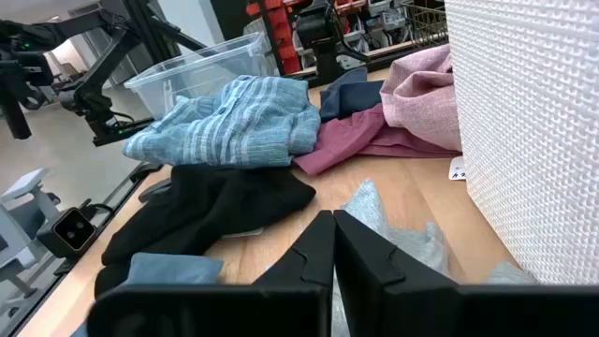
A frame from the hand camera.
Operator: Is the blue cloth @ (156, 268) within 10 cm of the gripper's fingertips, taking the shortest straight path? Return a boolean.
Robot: False
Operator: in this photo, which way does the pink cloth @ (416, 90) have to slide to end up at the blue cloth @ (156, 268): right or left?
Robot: Left.
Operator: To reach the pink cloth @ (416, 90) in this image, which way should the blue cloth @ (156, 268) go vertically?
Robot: Up.
